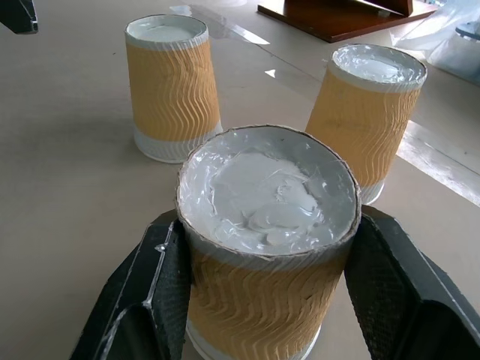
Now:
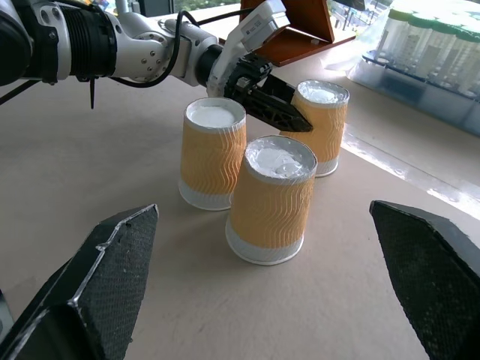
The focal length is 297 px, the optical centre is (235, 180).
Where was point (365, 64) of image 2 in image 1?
[459, 40]
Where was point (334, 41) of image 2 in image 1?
[412, 14]
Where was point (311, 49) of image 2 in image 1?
[378, 22]
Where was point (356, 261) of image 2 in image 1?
out of view
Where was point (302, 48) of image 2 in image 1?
[366, 21]
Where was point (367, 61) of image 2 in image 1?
[462, 35]
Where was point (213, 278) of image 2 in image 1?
out of view
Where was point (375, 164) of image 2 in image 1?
[468, 198]
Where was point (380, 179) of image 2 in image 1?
[478, 228]
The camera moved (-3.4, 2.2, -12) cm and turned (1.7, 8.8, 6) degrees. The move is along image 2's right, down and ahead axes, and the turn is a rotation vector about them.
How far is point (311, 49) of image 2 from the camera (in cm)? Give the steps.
Same point in image 1: (378, 22)
Lens distortion: small
Corrected for the turn = (378, 22) rotated by (-1.7, -8.8, -6) degrees = (308, 30)
Parallax in y = 30 − 49 = -19 px
Pixels from centre = 30 − 180 = -150 px
Depth = (focal length × move down − pixels from centre × move ahead) / parallax = (297 × 2.2 − (-150) × (-12)) / (-19) = (653.4 − 1800) / (-19) = -1146.6 / (-19) = 60.3 cm
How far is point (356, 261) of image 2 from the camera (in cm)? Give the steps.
Same point in image 1: out of view, so can't triangulate
Estimated depth ≈ 24.7 cm
